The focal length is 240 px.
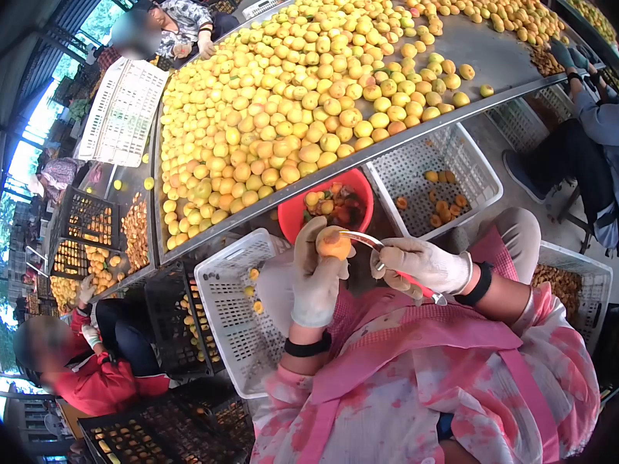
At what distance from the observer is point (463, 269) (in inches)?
9.93

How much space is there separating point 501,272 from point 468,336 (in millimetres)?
257

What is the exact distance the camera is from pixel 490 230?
43.6 centimetres

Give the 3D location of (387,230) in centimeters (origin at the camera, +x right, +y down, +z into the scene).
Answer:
(29.8, -0.5, 87.4)

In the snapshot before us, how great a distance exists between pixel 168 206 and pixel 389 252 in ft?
2.367

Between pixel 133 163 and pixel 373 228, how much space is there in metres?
1.081

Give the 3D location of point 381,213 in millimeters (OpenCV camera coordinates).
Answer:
(277, -68, 891)

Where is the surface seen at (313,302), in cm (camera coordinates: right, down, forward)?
(0.5, 8.7, 28.4)

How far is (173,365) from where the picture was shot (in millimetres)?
825

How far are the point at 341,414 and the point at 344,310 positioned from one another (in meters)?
0.289

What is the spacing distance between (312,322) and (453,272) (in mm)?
192

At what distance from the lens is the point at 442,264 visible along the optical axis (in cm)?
25.1

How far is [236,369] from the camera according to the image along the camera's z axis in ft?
2.317

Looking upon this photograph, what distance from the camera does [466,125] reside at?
765 mm

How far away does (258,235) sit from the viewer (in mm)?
757

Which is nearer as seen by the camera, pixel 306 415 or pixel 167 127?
pixel 306 415

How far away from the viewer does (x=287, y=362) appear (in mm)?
316

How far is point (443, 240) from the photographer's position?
0.747 m

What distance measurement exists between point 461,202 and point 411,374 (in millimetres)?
747
